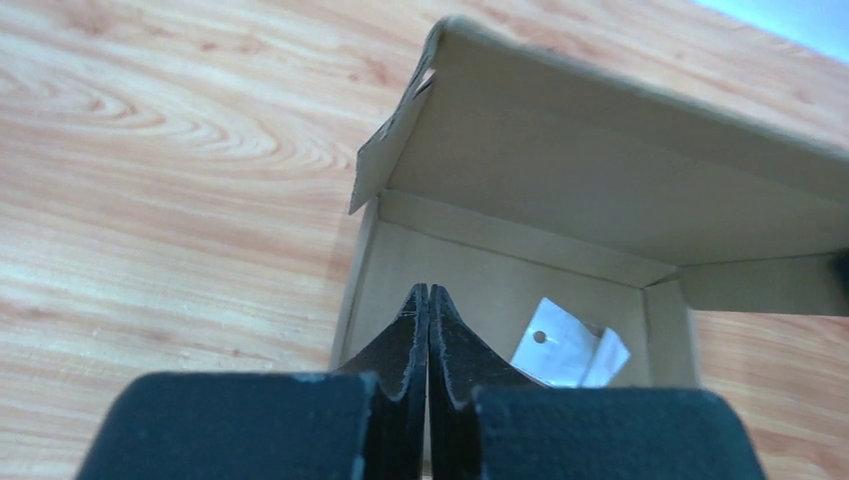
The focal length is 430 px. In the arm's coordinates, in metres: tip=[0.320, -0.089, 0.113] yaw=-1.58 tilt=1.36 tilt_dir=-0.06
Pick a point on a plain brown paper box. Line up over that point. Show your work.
Plain brown paper box: pixel (561, 185)
Spot straight below the gripper: (385, 355)
Error right in the picture ≈ 0.059 m
Error up in the picture ≈ 0.057 m
Picture right, in the arm's axes = (cos(yaw), sin(yaw)) = (cos(-1.58), sin(-1.58)) = (-0.009, -1.000)
Picture up, in the arm's axes = (-sin(yaw), cos(yaw)) = (1.000, -0.009)
Move = error right · picture right + error up · picture up = 0.059 · (-0.009, -1.000) + 0.057 · (1.000, -0.009) = (0.056, -0.060) m
Goal = tip + move = (0.320, -0.089) + (0.056, -0.060) = (0.376, -0.149) m
Distance to move = √(0.056² + (-0.060)²) = 0.082 m
Lined up before moving (within 0.02 m)? 0.082 ≥ 0.02, so no
